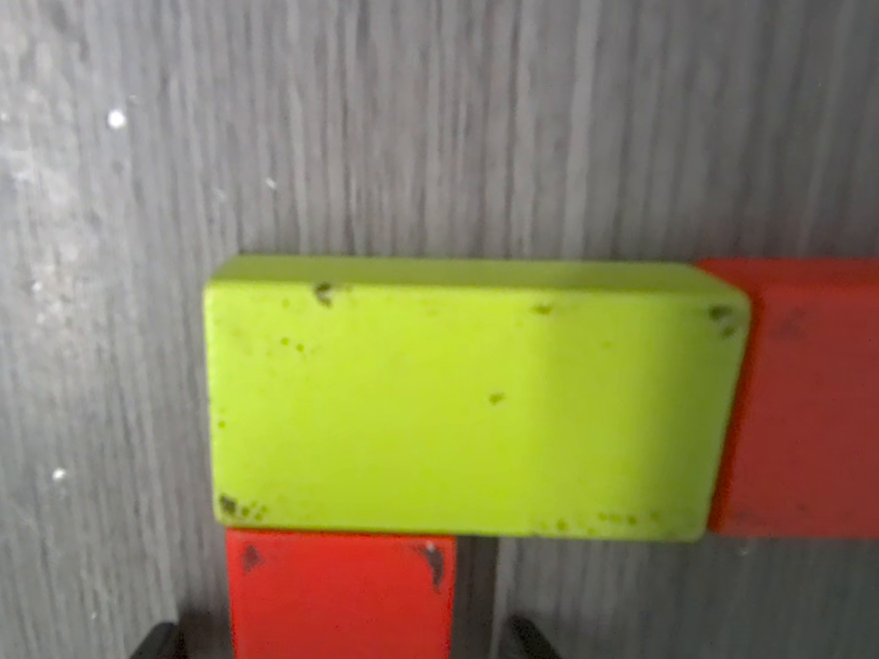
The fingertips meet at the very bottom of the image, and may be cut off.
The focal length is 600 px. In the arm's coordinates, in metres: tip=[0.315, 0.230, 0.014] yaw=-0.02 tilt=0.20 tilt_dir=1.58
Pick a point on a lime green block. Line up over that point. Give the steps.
Lime green block: at (434, 396)
Spot straight below the gripper: (357, 650)
Error right in the image ≈ 0.008 m
Error up in the image ≈ 0.049 m
Image right, in the arm's axes = (cos(yaw), sin(yaw)) = (cos(-0.02), sin(-0.02)) = (1.000, -0.020)
Image up, in the arm's axes = (-sin(yaw), cos(yaw)) = (0.020, 1.000)
Move = error right * image right + error up * image up = 0.008 * (1.000, -0.020) + 0.049 * (0.020, 1.000) = (0.009, 0.049) m
Goal = tip + move = (0.315, 0.230) + (0.009, 0.049) = (0.324, 0.279) m
Length of the move = sqrt(0.009^2 + 0.049^2) = 0.050 m
Lined up before moving (within 0.02 m)? 0.050 >= 0.02, so no
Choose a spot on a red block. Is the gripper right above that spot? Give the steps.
Red block: at (339, 603)
Spot straight below the gripper: (357, 650)
Error right in the image ≈ -0.002 m
Error up in the image ≈ 0.022 m
Image right, in the arm's axes = (cos(yaw), sin(yaw)) = (cos(-0.02), sin(-0.02)) = (1.000, -0.020)
Image up, in the arm's axes = (-sin(yaw), cos(yaw)) = (0.020, 1.000)
Move = error right * image right + error up * image up = -0.002 * (1.000, -0.020) + 0.022 * (0.020, 1.000) = (-0.002, 0.022) m
Goal = tip + move = (0.315, 0.230) + (-0.002, 0.022) = (0.313, 0.252) m
Length of the move = sqrt((-0.002)^2 + 0.022^2) = 0.022 m
Lined up (within 0.02 m)? 0.022 >= 0.02, so no
